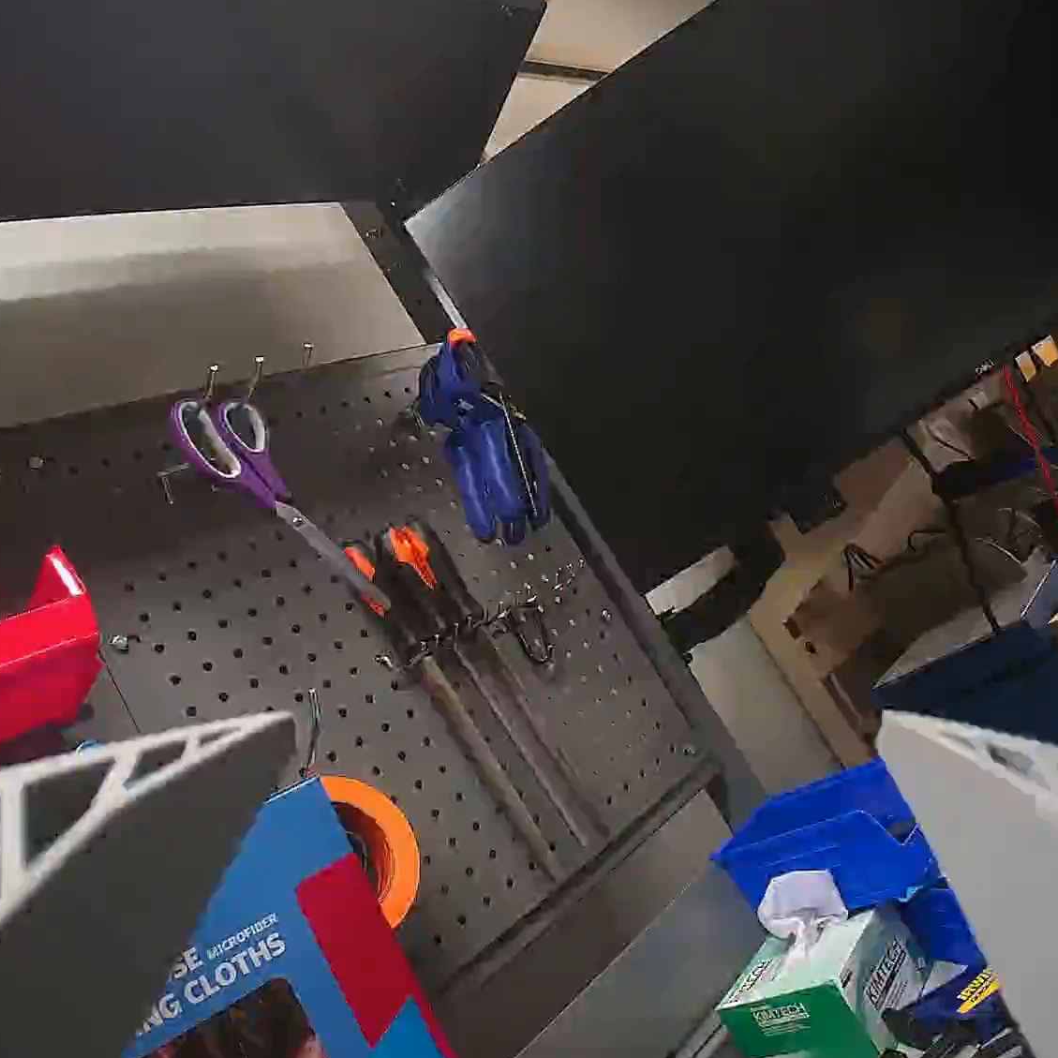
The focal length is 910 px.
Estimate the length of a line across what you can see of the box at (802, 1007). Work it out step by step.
Physical size ≈ 16.2 cm
Endpoints: (727, 1029), (926, 972)
Size in pixels = √((926 - 727)² + (1029 - 972)²) = 207 px
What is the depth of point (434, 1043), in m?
0.417
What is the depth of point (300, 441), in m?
0.792
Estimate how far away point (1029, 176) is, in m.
0.641
